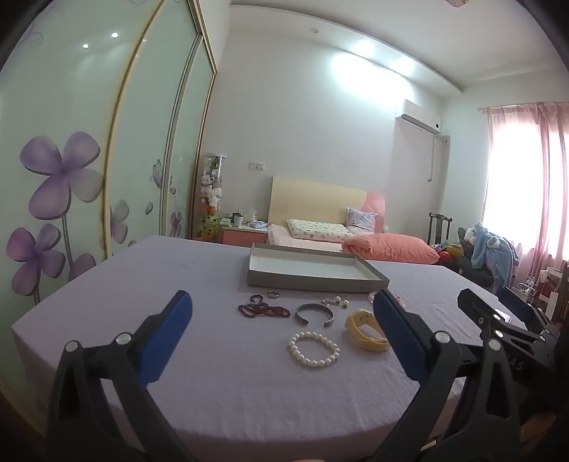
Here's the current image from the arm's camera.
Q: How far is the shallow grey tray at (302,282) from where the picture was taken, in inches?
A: The depth is 17 in.
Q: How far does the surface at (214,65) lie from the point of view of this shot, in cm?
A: Close to 186 cm.
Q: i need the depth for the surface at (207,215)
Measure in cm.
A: Its depth is about 227 cm.
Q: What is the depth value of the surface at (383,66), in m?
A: The depth is 2.31 m.
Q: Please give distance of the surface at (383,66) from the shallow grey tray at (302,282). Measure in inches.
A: 137 in or so.
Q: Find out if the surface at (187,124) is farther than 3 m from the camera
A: No.
